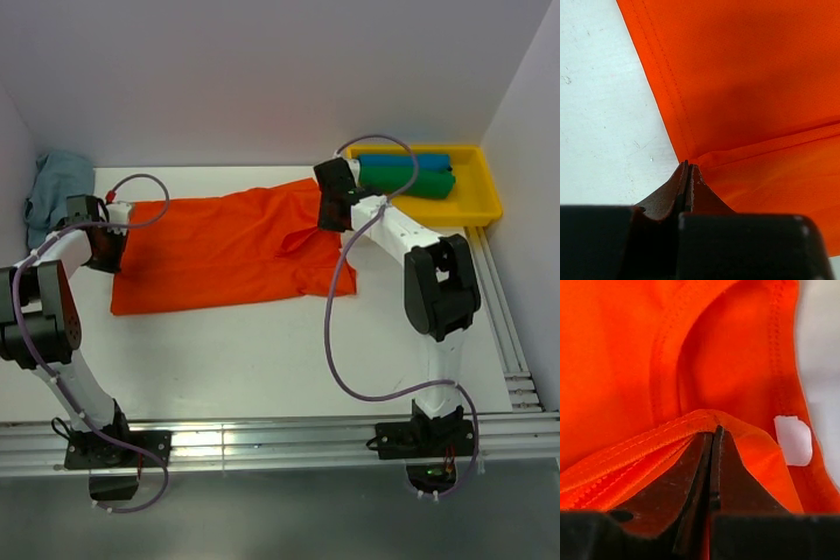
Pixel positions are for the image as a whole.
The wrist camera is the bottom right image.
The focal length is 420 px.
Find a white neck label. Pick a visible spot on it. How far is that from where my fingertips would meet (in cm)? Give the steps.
Where the fingertips would meet: at (714, 439), depth ≈ 14.9 cm
White neck label: at (794, 441), depth ≈ 22.2 cm
Forward = object depth - fingertip depth = 22.2 - 14.9 = 7.3 cm
Right of the fingertips ≈ 4.0 cm
Down from the fingertips ≈ 1.0 cm
Straight-line distance = √(forward² + right² + down²) = √(7.3² + 4.0² + 1.0²) = 8.4 cm
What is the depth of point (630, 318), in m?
0.212
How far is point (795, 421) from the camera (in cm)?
22.1
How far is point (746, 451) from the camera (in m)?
0.193
